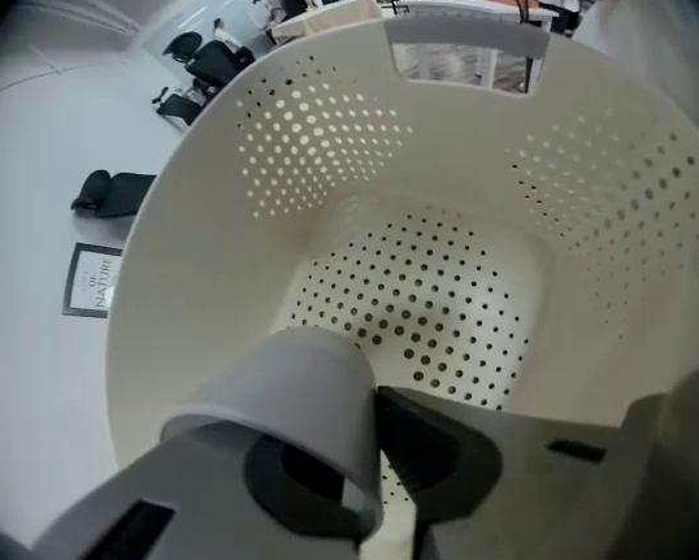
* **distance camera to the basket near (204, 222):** 10.7 centimeters
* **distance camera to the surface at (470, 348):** 12.3 centimeters
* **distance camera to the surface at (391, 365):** 13.8 centimeters
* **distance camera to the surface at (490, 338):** 12.0 centimeters
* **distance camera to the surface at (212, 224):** 11.1 centimeters
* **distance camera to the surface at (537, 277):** 11.7 centimeters
